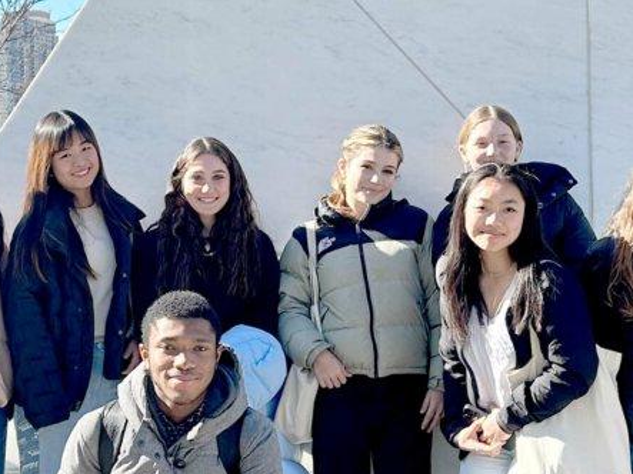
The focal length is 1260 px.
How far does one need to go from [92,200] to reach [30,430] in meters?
0.80

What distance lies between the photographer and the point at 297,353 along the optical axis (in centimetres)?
408

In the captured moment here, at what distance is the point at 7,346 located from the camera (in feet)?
13.4

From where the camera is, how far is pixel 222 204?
415 cm

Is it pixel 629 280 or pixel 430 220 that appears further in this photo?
pixel 430 220

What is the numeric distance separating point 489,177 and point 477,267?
0.29 metres

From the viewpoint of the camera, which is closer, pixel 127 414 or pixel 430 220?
pixel 127 414

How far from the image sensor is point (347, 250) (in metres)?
4.11

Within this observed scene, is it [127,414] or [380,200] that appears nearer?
[127,414]

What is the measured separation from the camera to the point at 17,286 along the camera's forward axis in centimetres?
402

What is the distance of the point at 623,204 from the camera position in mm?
3775

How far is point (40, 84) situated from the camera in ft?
15.7

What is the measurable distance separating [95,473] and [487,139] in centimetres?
171

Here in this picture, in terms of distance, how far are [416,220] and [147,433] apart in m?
1.26

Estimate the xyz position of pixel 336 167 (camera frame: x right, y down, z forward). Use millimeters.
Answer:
(72, -250, 4578)

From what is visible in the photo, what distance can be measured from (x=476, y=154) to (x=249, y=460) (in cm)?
136

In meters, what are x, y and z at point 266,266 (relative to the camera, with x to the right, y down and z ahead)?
(-0.17, 0.10, 4.21)

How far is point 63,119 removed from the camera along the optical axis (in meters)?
4.11

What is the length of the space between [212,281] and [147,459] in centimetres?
88

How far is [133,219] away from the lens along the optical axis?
4271mm

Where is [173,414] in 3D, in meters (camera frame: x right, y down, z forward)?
(-0.40, 0.50, 3.48)
